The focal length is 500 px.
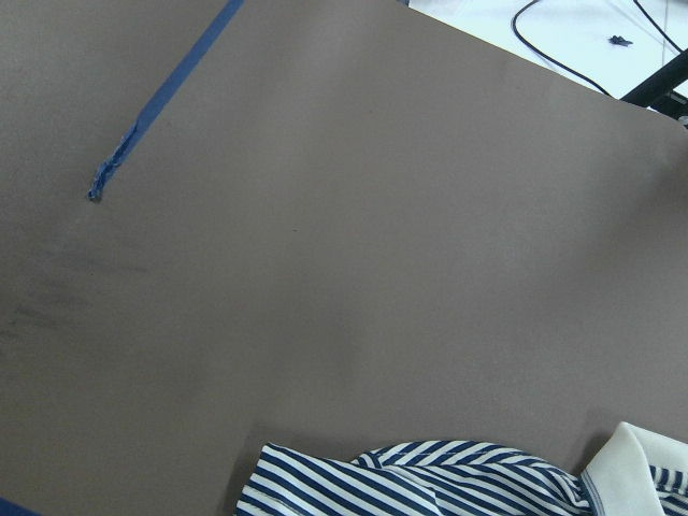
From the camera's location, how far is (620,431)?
266 millimetres

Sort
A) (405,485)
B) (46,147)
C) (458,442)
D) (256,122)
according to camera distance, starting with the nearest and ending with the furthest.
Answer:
1. (405,485)
2. (458,442)
3. (46,147)
4. (256,122)

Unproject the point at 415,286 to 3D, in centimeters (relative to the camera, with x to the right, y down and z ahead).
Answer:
(4.1, 1.5, 29.1)

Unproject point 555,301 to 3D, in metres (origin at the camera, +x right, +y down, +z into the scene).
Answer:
(0.129, 0.025, 0.306)

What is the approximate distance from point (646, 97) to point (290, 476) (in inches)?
19.37

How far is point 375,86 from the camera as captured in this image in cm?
35.1

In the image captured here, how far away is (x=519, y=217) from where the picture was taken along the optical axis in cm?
32.8

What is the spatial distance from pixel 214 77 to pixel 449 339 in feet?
0.73

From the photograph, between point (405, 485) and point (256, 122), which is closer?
point (405, 485)

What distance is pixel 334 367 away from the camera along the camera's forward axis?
0.26m

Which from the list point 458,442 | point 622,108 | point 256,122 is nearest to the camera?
point 458,442

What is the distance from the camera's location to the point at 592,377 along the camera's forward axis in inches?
11.41

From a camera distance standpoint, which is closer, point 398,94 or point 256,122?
point 256,122

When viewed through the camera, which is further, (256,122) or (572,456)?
(256,122)

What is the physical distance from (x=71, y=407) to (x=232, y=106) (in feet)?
0.64

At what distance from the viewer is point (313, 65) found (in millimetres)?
347

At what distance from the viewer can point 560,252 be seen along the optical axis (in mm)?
322

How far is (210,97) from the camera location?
318mm

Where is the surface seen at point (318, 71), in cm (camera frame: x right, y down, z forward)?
(-1.8, -13.1, 34.6)

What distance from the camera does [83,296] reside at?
0.824 ft

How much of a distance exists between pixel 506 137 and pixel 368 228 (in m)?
0.13

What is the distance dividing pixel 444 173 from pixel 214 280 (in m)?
0.16

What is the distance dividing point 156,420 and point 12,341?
0.08 m
